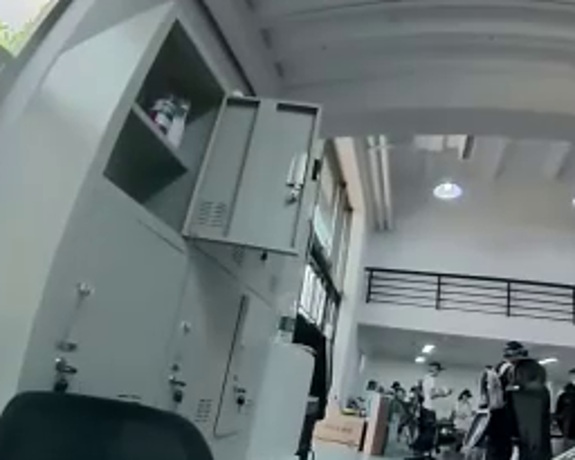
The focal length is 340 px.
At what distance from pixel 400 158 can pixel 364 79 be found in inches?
179.47

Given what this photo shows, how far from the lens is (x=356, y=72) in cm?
212.1

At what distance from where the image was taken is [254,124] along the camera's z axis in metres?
0.90

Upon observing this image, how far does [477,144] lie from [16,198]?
6467 mm

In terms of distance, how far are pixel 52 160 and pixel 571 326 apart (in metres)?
7.53

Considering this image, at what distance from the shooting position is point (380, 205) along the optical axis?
6.15 meters

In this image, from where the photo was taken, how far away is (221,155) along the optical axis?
853 mm

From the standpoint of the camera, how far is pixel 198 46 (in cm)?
79.6

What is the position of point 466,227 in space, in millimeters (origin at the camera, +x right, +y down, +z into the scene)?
(3215, -130, 5903)

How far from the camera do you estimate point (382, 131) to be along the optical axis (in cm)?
217.6

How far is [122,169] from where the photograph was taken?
0.83 metres

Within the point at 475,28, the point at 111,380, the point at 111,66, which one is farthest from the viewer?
the point at 475,28

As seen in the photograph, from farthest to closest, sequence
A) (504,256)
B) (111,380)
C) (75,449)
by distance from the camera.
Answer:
(504,256)
(111,380)
(75,449)

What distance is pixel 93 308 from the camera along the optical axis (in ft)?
1.64

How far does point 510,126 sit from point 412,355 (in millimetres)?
4738

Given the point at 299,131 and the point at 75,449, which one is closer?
the point at 75,449

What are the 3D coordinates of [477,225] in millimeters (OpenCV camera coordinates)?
(3415, -181, 5857)

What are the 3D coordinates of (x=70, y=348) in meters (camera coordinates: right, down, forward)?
(-0.340, 0.174, 0.448)

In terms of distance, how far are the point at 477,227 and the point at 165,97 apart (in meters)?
6.22

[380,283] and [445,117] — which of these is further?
[380,283]

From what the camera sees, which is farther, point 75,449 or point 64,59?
point 64,59

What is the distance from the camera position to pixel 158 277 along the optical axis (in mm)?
663

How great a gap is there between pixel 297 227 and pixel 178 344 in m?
0.38
